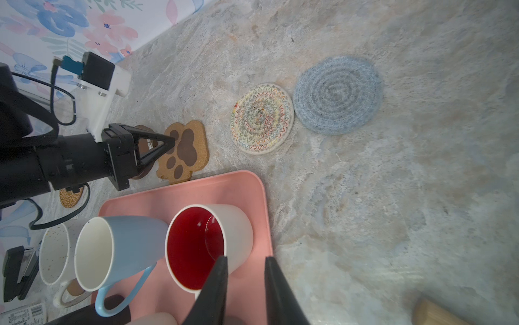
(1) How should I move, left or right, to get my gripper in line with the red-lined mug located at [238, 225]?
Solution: left
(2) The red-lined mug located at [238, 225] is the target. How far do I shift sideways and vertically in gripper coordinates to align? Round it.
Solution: Shift 0.01 m to the left and 0.08 m down.
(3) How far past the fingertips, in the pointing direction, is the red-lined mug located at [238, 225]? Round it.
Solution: About 0.11 m, forward only.
